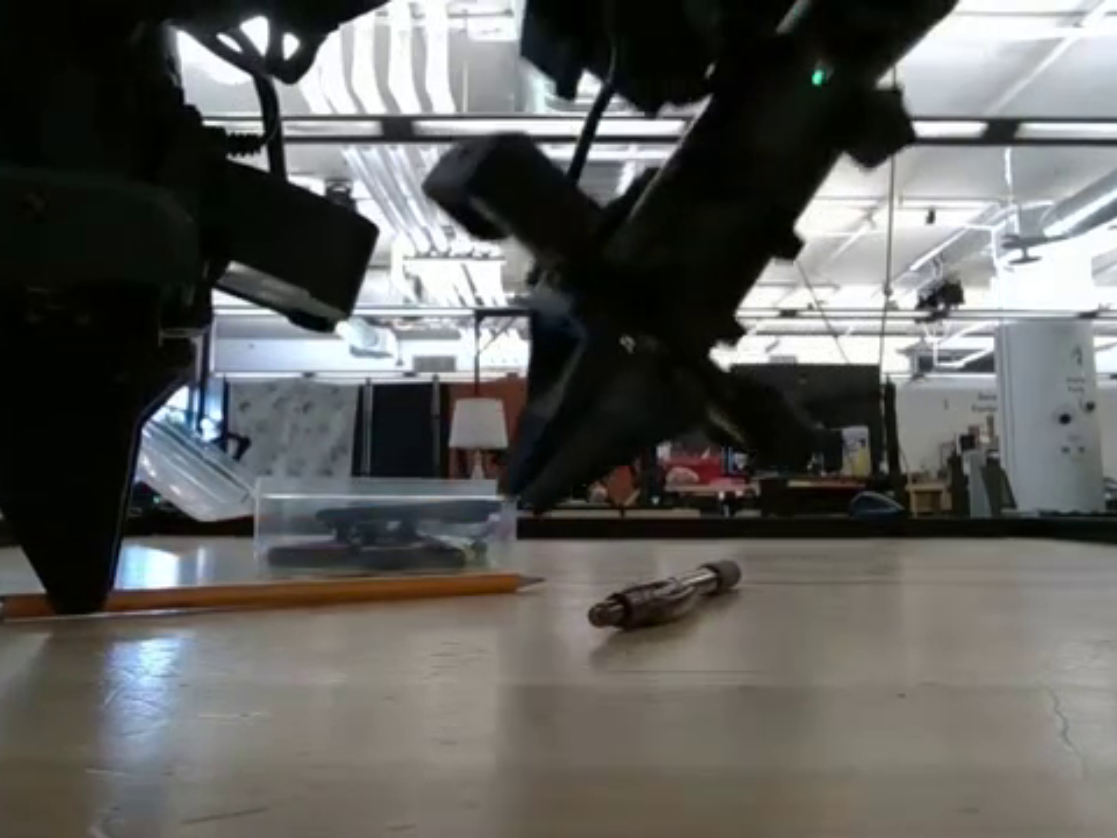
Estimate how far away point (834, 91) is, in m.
0.281
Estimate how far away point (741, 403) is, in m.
0.323
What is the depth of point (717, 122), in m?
0.282
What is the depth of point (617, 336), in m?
0.259
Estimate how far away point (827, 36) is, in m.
0.309
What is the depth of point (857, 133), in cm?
31.1
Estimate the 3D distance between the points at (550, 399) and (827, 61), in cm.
16.1
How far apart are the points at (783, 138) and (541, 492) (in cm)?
15.8
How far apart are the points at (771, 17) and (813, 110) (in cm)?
5.3
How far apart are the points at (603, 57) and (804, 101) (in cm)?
7.7
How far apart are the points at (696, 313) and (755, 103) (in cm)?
8.0
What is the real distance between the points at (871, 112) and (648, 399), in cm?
14.2
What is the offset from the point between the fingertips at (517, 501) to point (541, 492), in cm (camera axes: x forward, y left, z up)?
0.0, -0.9, 0.3
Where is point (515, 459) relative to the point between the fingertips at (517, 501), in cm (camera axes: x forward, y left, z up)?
-0.6, 0.0, 1.6
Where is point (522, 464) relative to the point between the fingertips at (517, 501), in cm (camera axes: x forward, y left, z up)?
-1.2, -0.3, 1.5
